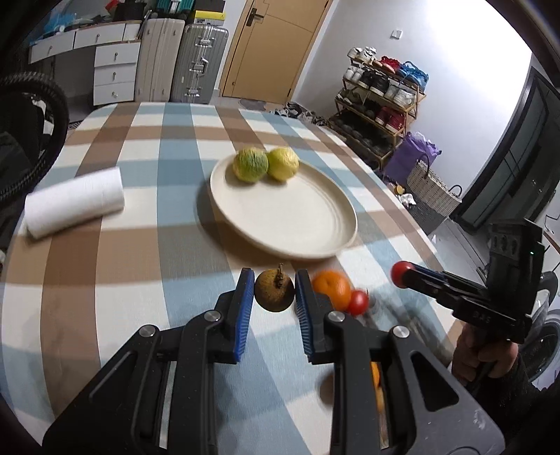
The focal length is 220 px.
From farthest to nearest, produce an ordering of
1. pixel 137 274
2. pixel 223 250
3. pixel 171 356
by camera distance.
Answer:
pixel 223 250 → pixel 137 274 → pixel 171 356

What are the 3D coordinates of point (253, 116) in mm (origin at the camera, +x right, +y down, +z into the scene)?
(-54, -271, 520)

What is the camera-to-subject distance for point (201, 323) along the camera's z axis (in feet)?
0.240

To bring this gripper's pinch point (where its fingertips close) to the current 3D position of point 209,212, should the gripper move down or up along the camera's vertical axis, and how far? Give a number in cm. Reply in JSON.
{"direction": "up", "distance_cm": 4.3}

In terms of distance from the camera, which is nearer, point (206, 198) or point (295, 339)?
point (295, 339)

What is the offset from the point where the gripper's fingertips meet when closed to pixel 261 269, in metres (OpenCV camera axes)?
(-0.013, 0.015, 0.080)

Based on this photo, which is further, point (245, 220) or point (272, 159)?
point (272, 159)

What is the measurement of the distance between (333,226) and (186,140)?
0.916 feet

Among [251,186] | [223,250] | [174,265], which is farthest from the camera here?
[251,186]

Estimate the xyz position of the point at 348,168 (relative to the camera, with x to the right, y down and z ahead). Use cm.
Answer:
(17.4, -12.0, 47.8)

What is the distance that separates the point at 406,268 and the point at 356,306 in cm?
6.4

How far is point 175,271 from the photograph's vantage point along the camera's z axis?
17.6 centimetres

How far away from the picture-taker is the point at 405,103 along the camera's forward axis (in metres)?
1.210

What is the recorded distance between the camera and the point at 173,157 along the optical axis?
0.952 feet

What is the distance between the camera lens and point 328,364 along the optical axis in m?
0.158

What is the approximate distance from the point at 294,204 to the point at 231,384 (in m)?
0.233

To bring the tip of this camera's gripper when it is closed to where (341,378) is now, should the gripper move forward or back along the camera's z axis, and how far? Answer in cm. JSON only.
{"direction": "back", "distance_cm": 8.1}

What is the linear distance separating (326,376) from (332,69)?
2.725m

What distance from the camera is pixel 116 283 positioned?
144 mm

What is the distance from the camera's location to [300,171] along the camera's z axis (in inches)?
13.74

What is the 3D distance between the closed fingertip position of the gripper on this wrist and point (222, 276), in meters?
0.079

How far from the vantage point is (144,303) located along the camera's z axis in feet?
0.472

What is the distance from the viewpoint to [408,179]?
107.2cm

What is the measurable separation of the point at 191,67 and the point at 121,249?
1.700 m

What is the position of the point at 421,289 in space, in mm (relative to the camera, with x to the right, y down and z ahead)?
(143, 68, 165)

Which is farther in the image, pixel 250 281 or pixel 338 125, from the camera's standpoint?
pixel 338 125

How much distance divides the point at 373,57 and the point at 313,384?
6.798 ft
